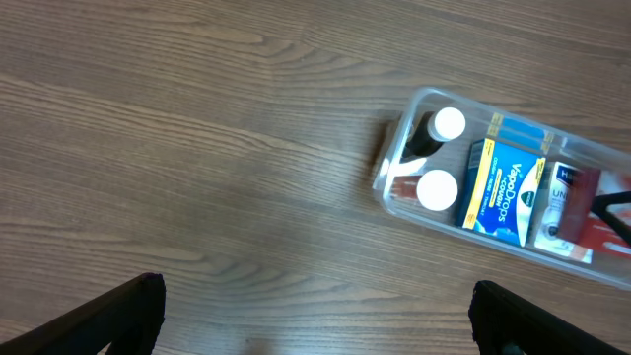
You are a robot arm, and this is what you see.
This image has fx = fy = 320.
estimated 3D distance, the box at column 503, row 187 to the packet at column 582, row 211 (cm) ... 8
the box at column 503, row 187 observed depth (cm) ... 38
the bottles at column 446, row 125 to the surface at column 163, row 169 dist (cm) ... 33
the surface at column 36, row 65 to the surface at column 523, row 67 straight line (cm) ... 62
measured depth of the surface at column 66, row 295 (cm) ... 38
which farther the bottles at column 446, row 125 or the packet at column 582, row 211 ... packet
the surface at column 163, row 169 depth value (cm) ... 39
